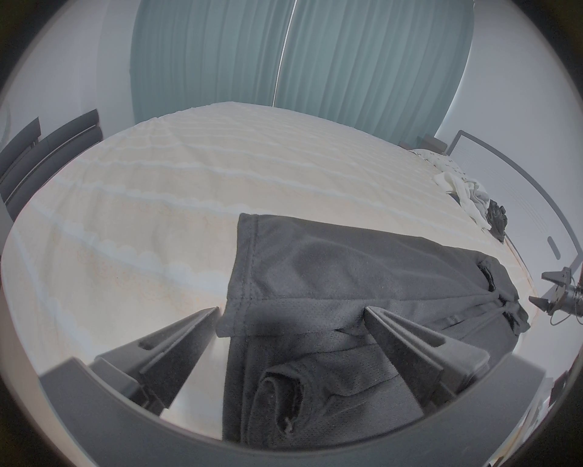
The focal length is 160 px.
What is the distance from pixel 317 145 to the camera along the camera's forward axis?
36.8 centimetres

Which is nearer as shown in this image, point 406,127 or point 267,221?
point 267,221

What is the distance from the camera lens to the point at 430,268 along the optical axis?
142mm

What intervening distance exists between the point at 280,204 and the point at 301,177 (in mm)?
79

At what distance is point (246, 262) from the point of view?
4.28 inches

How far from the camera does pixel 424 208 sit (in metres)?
0.277

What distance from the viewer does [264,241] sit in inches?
4.72

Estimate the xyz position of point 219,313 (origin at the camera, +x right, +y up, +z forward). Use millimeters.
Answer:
(-45, -50, 88)

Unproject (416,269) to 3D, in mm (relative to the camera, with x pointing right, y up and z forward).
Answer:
(133, -38, 137)

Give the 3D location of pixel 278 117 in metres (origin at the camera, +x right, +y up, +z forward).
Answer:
(-0.053, 0.514, 0.597)

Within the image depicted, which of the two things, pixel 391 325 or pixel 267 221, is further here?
pixel 267 221

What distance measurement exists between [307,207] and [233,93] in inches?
63.05

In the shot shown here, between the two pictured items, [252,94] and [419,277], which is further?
[252,94]

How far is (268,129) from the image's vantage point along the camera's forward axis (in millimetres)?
391

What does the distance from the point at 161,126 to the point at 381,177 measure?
2.011ft

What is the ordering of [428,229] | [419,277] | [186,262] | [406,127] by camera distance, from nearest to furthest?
[186,262]
[419,277]
[428,229]
[406,127]

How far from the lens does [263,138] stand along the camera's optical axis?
0.318m

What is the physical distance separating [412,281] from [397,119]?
180.2 centimetres

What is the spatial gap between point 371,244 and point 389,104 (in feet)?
5.641

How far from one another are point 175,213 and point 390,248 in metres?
0.218

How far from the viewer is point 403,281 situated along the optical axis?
12.2 cm

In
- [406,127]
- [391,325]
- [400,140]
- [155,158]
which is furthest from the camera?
[400,140]

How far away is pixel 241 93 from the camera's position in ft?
3.495
